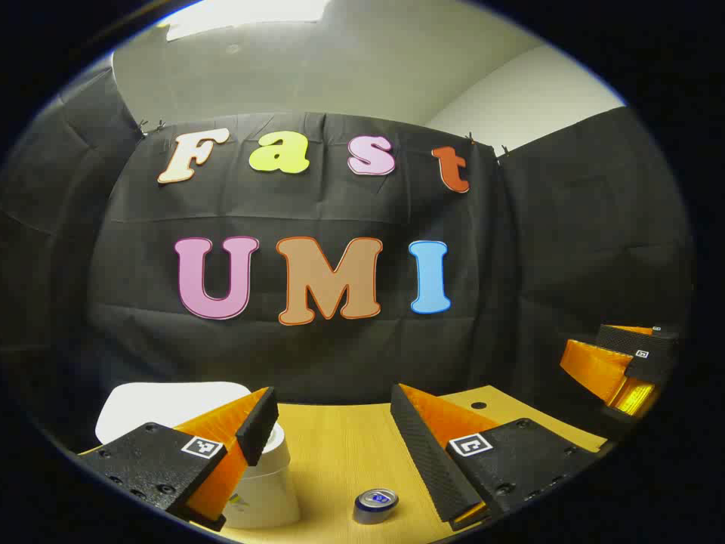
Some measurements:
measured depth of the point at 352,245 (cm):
71.7
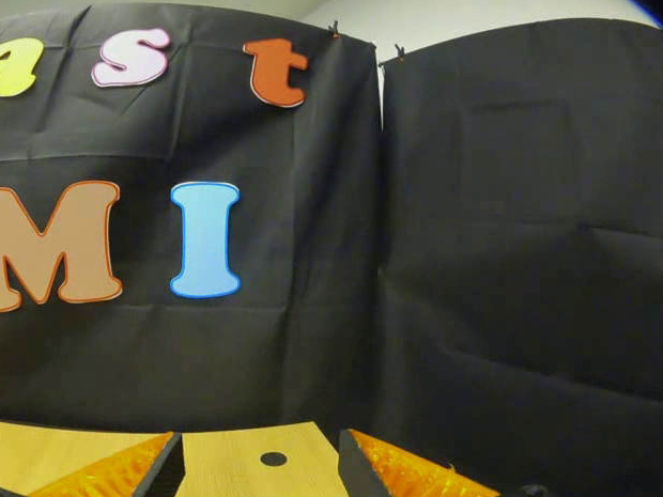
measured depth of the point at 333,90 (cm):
88.0
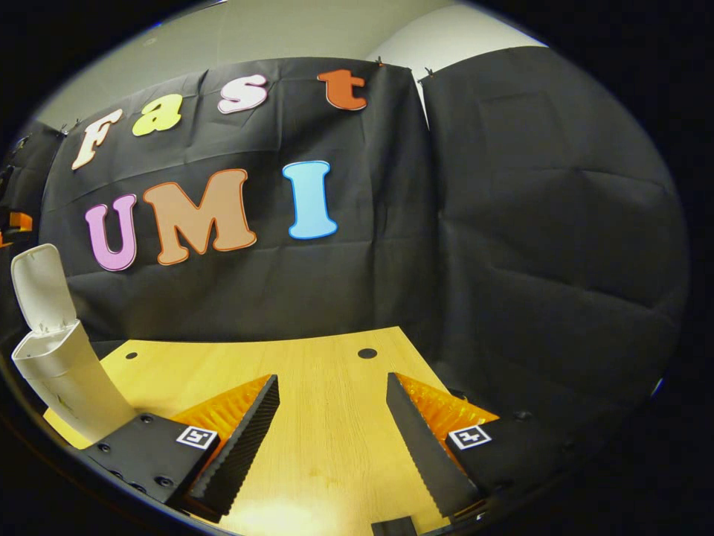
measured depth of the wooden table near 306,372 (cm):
57.9
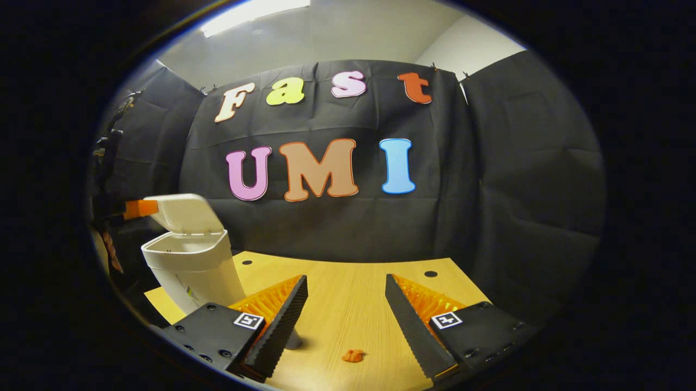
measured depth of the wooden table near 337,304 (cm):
48.9
